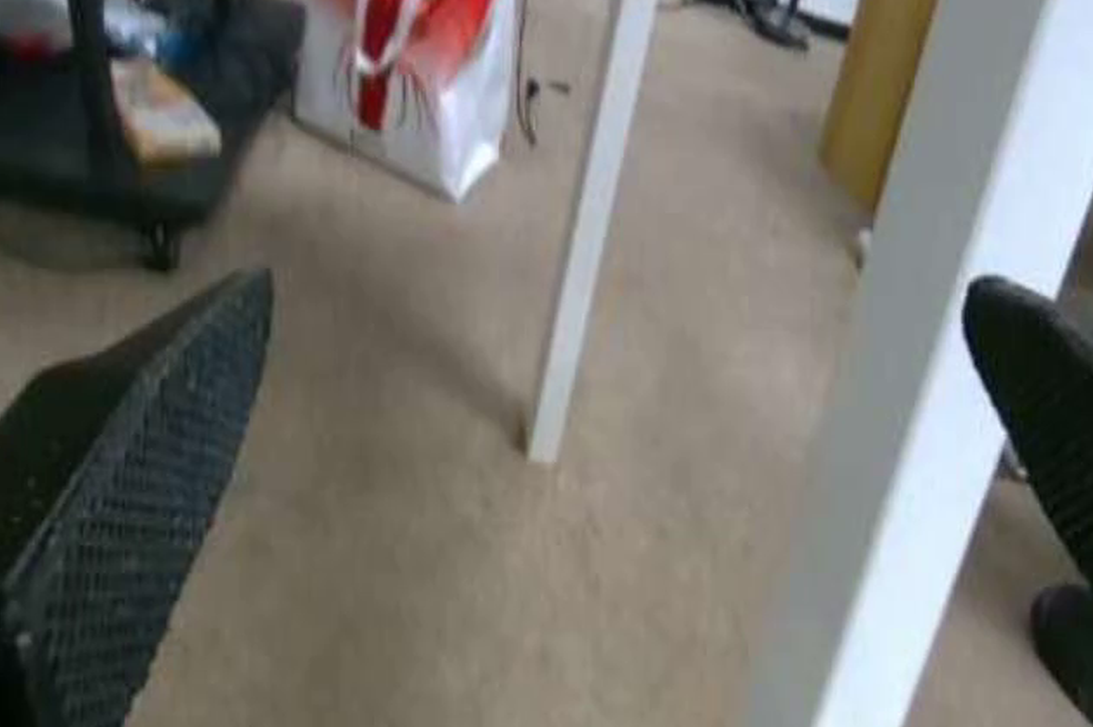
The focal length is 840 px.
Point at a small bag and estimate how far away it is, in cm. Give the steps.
Position in the image: (404, 70)
Edge pixels: (309, 10), (513, 40)
Size in pixels = sqrt((513 - 309)^2 + (40 - 10)^2) = 206 px
True size ≈ 30.9 cm
Depth = focal length * true size / size in pixels = 840 * 30.9 / 206 = 126.0 cm
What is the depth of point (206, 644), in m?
0.604
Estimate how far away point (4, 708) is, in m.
0.063
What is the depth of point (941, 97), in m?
0.193
